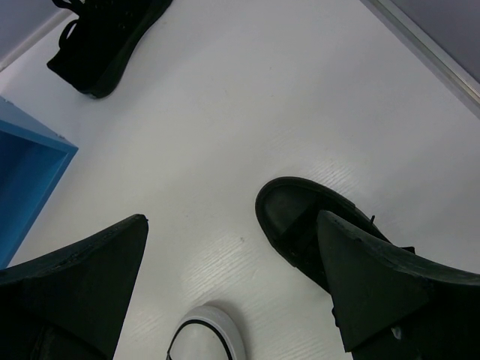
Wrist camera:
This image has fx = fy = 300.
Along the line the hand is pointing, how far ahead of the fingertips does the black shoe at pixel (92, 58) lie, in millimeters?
299 millimeters
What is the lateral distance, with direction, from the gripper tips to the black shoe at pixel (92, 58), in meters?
left by 0.192 meters
